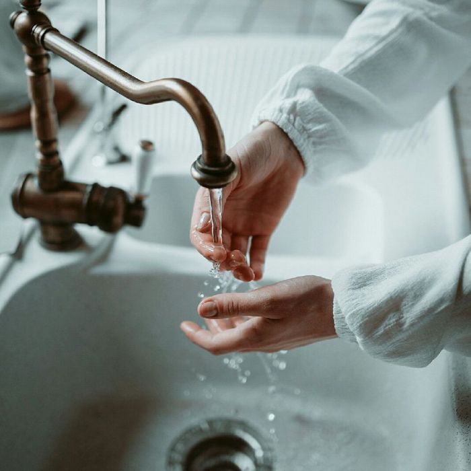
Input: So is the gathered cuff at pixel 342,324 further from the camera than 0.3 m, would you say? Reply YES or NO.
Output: YES.
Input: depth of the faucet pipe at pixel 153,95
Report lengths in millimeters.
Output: 684 mm.
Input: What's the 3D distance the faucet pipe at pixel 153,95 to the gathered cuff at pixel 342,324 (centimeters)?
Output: 28.6 cm.
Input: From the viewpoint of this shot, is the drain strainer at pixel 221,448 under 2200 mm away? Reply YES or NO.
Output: YES.
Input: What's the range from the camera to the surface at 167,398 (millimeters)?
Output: 1070 mm.
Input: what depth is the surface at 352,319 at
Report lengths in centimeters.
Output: 80.9 cm.
